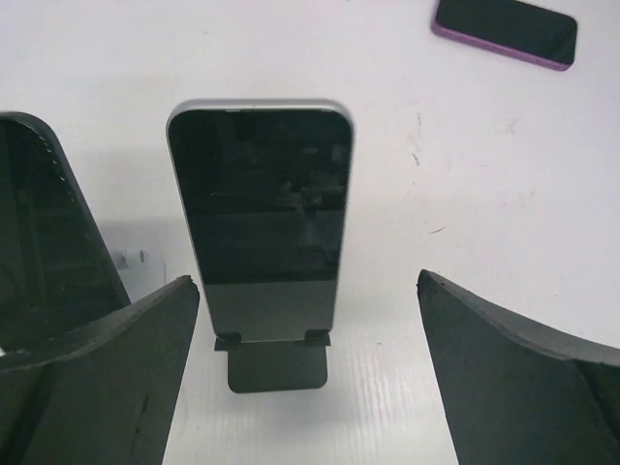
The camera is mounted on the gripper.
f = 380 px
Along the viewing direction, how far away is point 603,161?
It's about 347 mm away.
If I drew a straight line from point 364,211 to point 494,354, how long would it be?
Around 234 mm.
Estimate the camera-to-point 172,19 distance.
Looks like 378 mm.
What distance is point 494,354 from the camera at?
It's roughly 89 mm from the lens.
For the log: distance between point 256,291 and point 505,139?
The distance is about 283 mm.
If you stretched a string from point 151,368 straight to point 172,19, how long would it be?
About 385 mm apart.
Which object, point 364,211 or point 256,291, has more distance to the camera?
Looks like point 364,211.
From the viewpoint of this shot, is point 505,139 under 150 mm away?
No.
